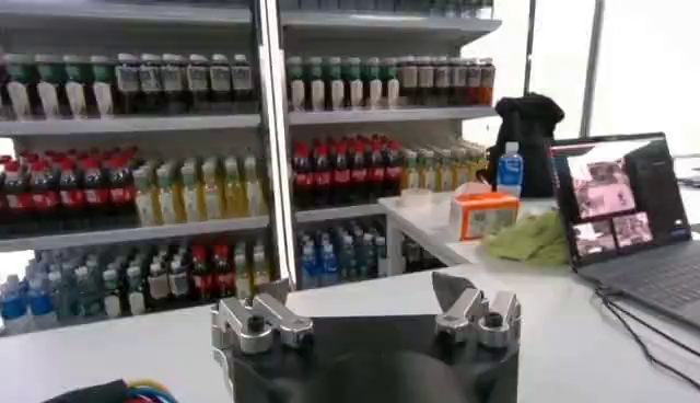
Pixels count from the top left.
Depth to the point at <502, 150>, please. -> The distance from the camera to the point at <502, 150> comes out to 1.26 m.
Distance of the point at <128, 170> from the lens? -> The camera sees the point at <128, 170> at a depth of 1.22 m.
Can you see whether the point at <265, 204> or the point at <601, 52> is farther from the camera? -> From the camera's viewpoint, the farther of the point at <265, 204> and the point at <601, 52> is the point at <601, 52>.
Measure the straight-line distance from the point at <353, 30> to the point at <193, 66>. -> The point at <353, 30> and the point at <193, 66> are 0.62 m apart.
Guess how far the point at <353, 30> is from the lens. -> The distance from the camera to the point at <353, 30> comes out to 1.42 m.
